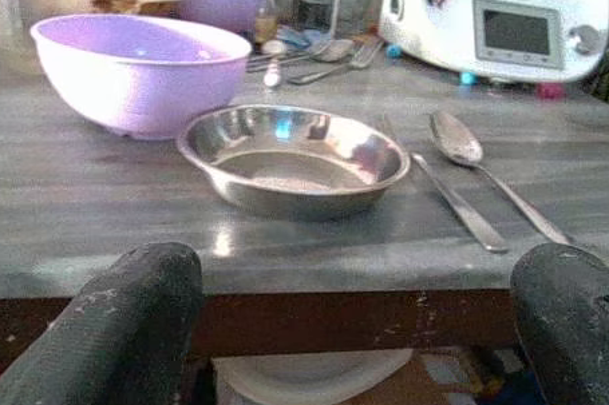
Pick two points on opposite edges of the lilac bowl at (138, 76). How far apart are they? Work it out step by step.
Actual size ≈ 12.0 cm
Edges: (43, 68), (236, 86)
Apparent size = sqrt((236 - 43)^2 + (86 - 68)^2) = 194 px
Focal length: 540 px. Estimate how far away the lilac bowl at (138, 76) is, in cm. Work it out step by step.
Depth = focal length * actual size / apparent size = 540 * 12.0 / 194 = 33.4 cm
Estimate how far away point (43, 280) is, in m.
0.245
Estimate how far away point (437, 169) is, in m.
0.412
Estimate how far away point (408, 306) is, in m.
0.306
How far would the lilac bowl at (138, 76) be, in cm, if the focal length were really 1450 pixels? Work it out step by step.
Depth = focal length * actual size / apparent size = 1450 * 12.0 / 194 = 89.7 cm
